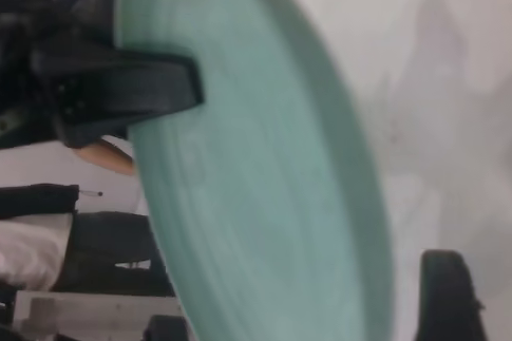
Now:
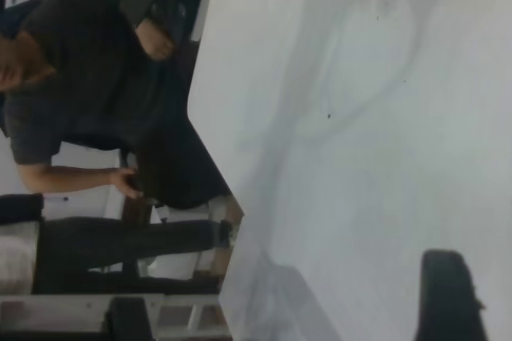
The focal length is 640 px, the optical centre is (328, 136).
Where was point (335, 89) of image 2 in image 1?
[403, 111]
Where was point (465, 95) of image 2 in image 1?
out of view
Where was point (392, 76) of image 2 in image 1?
[473, 104]
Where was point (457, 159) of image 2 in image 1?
out of view
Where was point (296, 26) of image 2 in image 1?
[360, 41]
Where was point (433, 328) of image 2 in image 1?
on the gripper
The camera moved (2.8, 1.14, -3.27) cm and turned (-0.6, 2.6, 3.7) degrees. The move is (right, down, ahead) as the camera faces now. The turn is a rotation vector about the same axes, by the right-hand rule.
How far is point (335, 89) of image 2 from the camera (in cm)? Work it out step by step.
Same point in image 1: (403, 111)
Lens distortion: small
With the camera's turn undone = (403, 111) rotated by (0.6, -2.6, -3.7) degrees = (372, 101)
Disparity in x = 372 - 335 = 37 px
Pixels from centre = 372 - 328 = 44 px
Depth = (focal length · move right - pixels from centre · move ahead) / disparity = (640 · 2.8 - 44 · (-3.27)) / 37 = (1792 - (-143.88)) / 37 = 1935.88 / 37 = 52.3 cm
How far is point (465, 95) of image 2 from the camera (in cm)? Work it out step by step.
Same point in image 1: out of view, so can't triangulate
Estimated depth ≈ 38.0 cm
